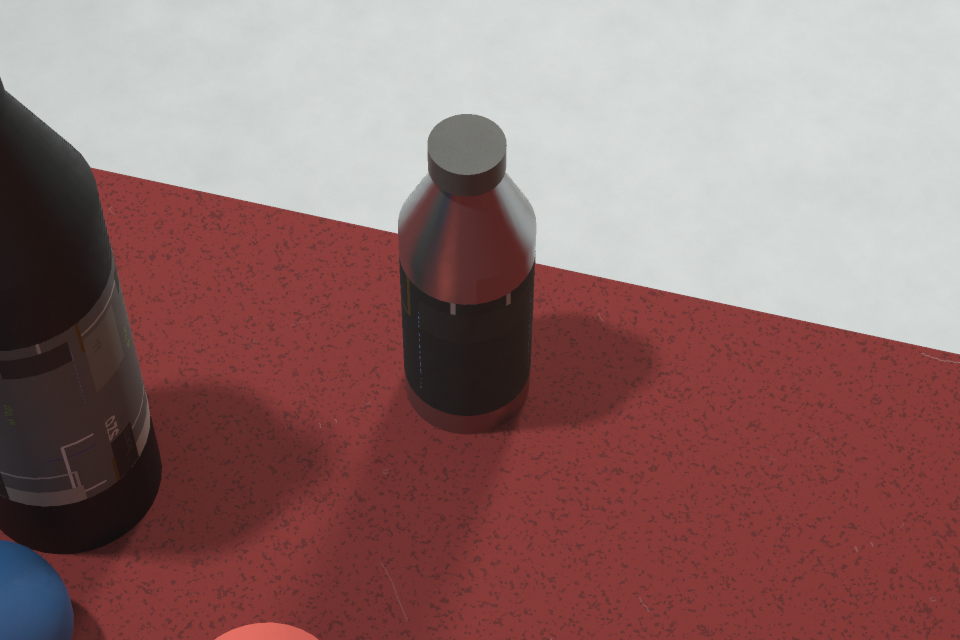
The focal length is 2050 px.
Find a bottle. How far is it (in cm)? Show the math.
Location: (467, 281)
Endpoints: (400, 274), (534, 274)
Span in pixels = 534 - 400 = 134 px
Physical span ≈ 5.4 cm
Distance from the camera = focal length · physical span / span in pixels = 2050 · 5.4 / 134 = 82.6 cm
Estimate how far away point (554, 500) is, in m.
0.871
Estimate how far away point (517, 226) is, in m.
0.798
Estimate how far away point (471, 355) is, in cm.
84.0
